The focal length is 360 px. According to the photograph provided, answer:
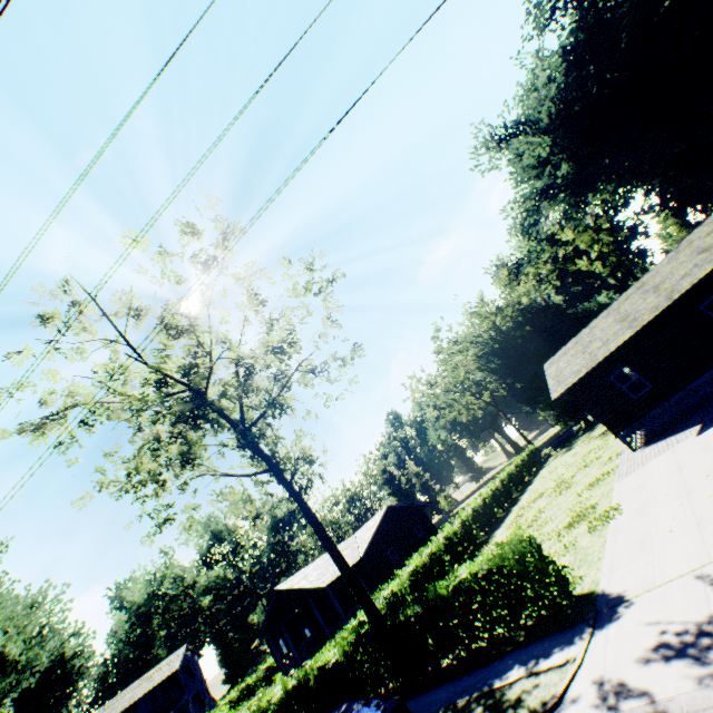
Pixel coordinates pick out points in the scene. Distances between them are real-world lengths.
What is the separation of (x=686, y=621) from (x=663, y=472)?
913 cm

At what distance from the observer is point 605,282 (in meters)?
57.5

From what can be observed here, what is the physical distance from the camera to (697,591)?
6.83 metres

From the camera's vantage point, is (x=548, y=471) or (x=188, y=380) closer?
(x=188, y=380)

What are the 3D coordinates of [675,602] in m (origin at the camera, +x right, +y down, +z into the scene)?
(6.25, 4.81, 6.98)

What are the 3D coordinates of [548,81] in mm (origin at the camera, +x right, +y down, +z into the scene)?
(19575, -27972, 36312)

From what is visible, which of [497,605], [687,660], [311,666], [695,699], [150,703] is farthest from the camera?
[150,703]

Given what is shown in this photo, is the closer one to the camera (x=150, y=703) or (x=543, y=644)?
(x=543, y=644)

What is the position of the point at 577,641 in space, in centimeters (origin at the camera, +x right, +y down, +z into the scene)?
(495, 637, 797)

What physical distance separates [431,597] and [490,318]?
38319mm

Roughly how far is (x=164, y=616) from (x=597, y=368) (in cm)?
9927

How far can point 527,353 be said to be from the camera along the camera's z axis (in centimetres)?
4531

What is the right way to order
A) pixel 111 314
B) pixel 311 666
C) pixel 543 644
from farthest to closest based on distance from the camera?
pixel 111 314
pixel 311 666
pixel 543 644

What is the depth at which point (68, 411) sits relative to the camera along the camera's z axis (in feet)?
62.5

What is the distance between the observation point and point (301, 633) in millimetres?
35562

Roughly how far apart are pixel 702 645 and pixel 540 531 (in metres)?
13.8

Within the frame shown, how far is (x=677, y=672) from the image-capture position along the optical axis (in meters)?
5.61

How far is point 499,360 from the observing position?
151 feet

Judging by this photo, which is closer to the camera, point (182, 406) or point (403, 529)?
point (182, 406)

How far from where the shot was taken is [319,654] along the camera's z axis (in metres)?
16.8

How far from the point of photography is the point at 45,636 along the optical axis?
78.8 ft

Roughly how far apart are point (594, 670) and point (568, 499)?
49.2 feet

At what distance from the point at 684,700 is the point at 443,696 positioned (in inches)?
281
